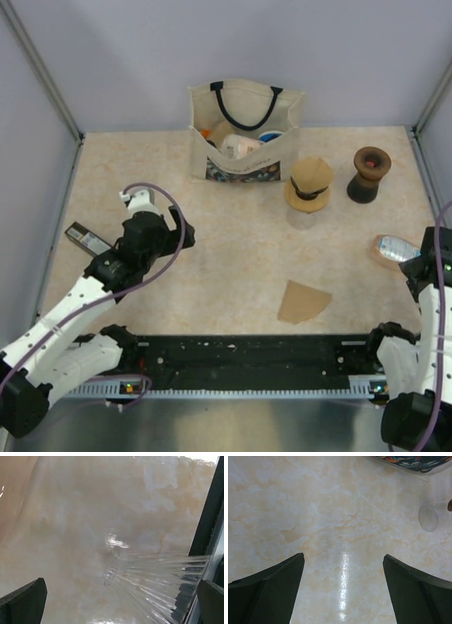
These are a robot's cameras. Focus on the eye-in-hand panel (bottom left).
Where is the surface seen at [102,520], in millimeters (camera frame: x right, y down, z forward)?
(-9, -18, 244)

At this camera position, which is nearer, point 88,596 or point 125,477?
point 125,477

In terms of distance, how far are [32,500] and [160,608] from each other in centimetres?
16.7

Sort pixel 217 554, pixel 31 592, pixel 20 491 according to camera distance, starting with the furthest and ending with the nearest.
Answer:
1. pixel 217 554
2. pixel 20 491
3. pixel 31 592

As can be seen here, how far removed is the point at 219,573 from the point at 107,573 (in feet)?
0.363

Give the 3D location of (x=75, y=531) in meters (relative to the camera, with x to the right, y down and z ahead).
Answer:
(-0.035, -0.008, 0.250)

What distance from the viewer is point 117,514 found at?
0.792 ft

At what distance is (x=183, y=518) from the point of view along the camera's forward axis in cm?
23.5

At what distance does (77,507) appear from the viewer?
0.244 m

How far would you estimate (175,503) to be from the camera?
23.3 centimetres

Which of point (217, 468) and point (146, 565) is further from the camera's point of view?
point (146, 565)

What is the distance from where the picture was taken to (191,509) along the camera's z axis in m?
0.233

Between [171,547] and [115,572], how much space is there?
0.061 m

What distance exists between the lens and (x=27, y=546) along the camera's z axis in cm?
25.9

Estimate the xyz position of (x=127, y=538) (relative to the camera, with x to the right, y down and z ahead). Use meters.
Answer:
(0.015, -0.001, 0.246)

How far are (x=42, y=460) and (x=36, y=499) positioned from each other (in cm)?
3.6

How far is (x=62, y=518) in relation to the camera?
0.814ft

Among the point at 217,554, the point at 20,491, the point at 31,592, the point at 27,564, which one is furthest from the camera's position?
the point at 27,564

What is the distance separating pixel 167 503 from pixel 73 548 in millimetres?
100

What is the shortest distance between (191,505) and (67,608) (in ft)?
0.537

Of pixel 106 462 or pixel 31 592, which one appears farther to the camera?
pixel 106 462

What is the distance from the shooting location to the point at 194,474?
22.5 cm

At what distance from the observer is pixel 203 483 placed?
0.226 m
